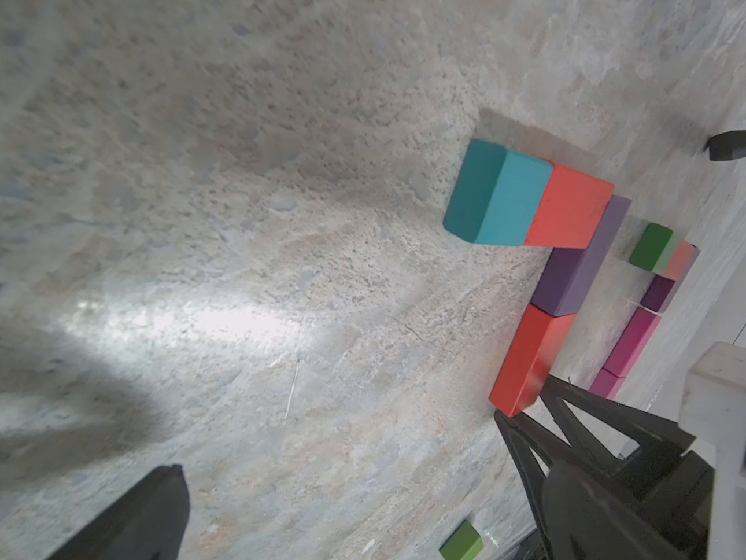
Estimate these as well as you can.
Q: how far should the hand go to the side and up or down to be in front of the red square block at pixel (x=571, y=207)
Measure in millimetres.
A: 80 millimeters right, 37 millimeters up.
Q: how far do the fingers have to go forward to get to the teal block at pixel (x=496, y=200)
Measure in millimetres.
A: 54 millimeters.
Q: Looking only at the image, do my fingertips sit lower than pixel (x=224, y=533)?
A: No.
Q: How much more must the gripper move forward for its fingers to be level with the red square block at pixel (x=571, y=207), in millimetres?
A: 83 millimeters.
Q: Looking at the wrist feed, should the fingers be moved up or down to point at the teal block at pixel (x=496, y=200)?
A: Up.
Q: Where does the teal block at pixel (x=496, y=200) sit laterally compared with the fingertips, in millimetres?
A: 40 millimeters right.
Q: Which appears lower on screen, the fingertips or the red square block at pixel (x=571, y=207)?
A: The fingertips.
